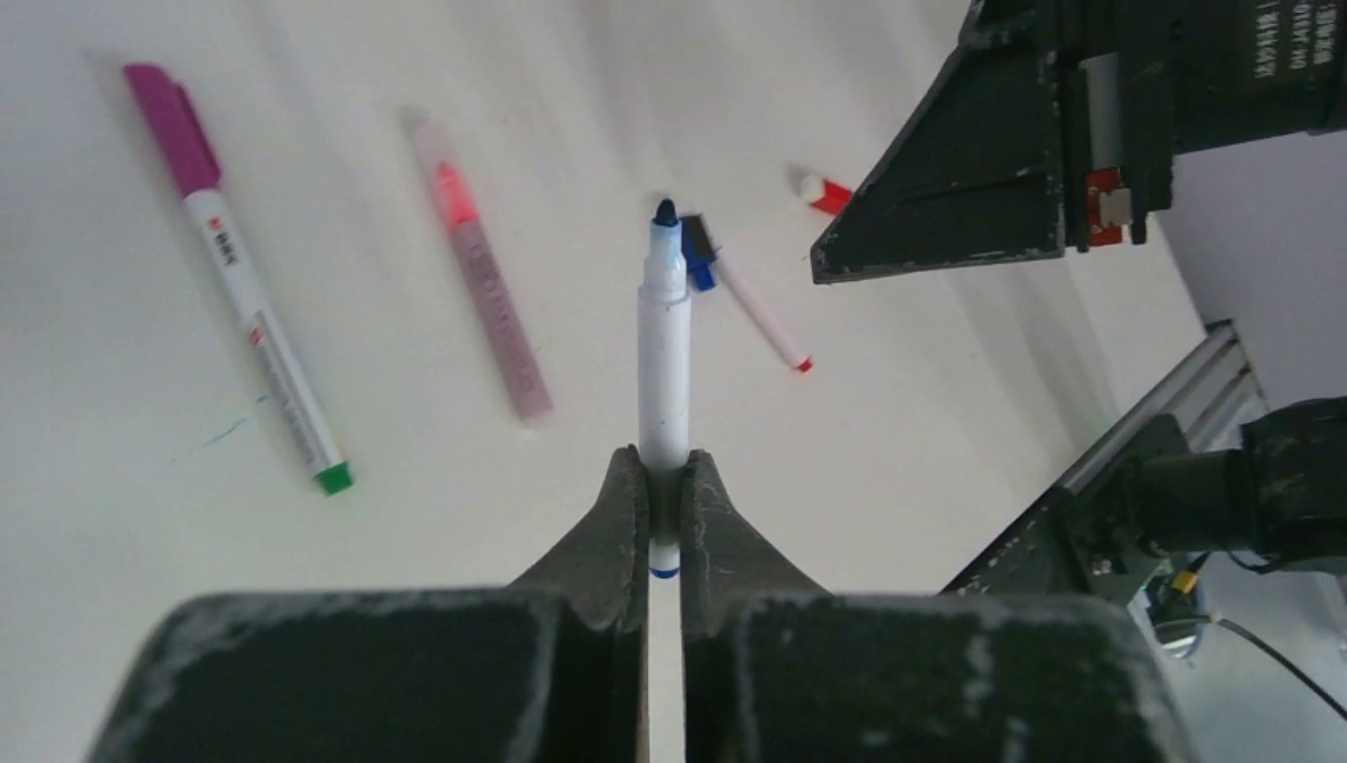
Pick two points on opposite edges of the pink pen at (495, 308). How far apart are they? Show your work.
Real size ≈ 12.4 cm
Edge pixels: (420, 115), (538, 419)
Size in pixels = √((538 − 420)² + (419 − 115)²) = 326 px
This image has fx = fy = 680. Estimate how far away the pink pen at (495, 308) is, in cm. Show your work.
Depth = focal length × real size ÷ size in pixels = 680 × 12.4 ÷ 326 = 25.9 cm
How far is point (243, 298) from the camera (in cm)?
20.4
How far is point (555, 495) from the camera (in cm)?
25.1
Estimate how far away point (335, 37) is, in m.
0.25
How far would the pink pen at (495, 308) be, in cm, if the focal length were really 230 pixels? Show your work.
Depth = focal length × real size ÷ size in pixels = 230 × 12.4 ÷ 326 = 8.7 cm
